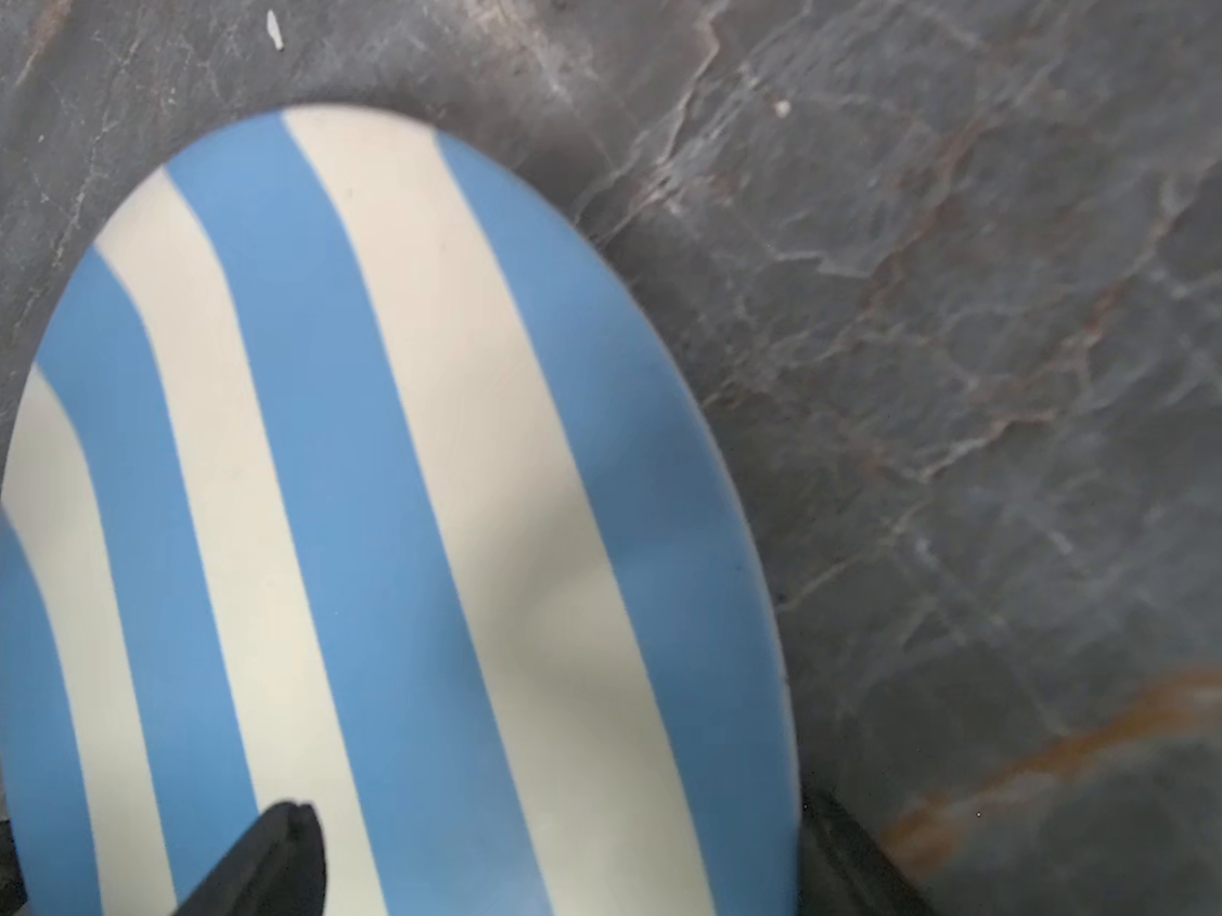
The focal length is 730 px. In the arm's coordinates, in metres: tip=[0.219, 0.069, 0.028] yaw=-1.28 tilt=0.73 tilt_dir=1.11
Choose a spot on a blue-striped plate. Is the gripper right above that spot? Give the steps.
Blue-striped plate: at (377, 560)
Where the gripper would land: (587, 792)
Error right in the image ≈ -0.040 m
Error up in the image ≈ 0.029 m
Image right, in the arm's axes = (cos(yaw), sin(yaw)) = (cos(-1.28), sin(-1.28)) = (0.287, -0.958)
Image up, in the arm's axes = (-sin(yaw), cos(yaw)) = (0.958, 0.287)
Move = error right × image right + error up × image up = -0.040 × (0.287, -0.958) + 0.029 × (0.958, 0.287) = (0.016, 0.047) m
Goal = tip + move = (0.219, 0.069) + (0.016, 0.047) = (0.235, 0.116) m
Distance to move = √(0.016² + 0.047²) = 0.050 m
Lined up (within 0.02 m)? 0.050 ≥ 0.02, so no
